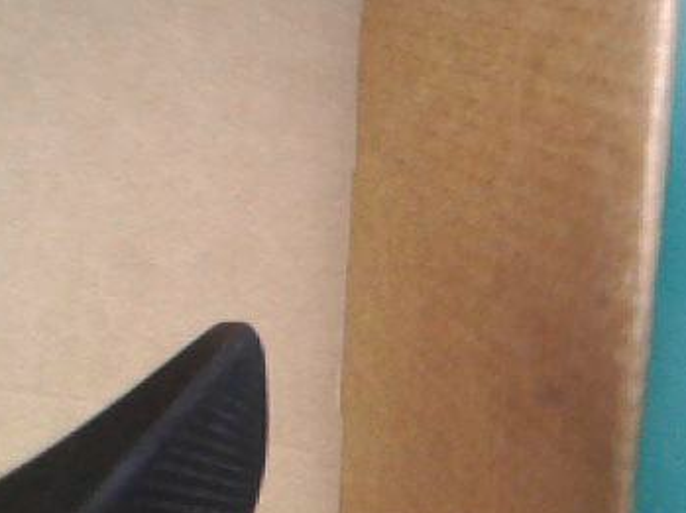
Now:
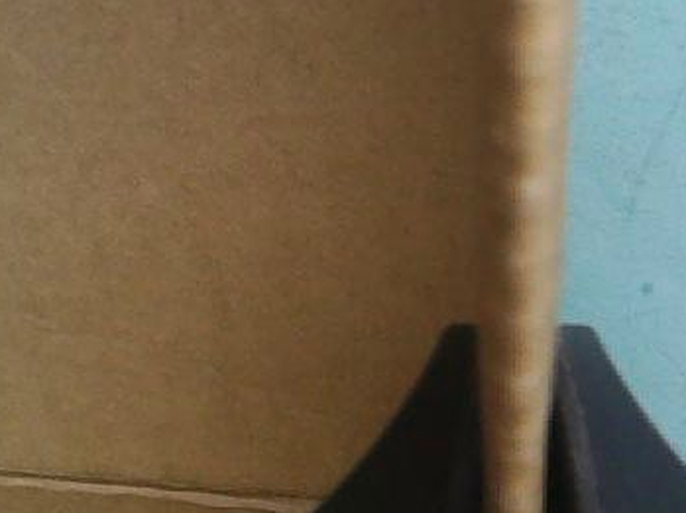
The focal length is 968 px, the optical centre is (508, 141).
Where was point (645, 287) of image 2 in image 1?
out of view
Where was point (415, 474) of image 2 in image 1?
on the gripper
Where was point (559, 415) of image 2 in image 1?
on the gripper
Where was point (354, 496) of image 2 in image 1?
on the gripper
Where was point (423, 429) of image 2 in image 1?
on the gripper
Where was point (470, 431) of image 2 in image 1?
on the gripper
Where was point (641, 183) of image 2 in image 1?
out of view
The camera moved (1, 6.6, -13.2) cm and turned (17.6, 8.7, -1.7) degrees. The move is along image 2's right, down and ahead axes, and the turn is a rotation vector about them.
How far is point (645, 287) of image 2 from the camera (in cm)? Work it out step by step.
In image 1: out of view, so can't triangulate
Depth by eye ≈ 35.1 cm
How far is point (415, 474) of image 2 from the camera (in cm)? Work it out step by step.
In image 1: it moves with the camera, so can't triangulate
Depth by eye ≈ 8.4 cm
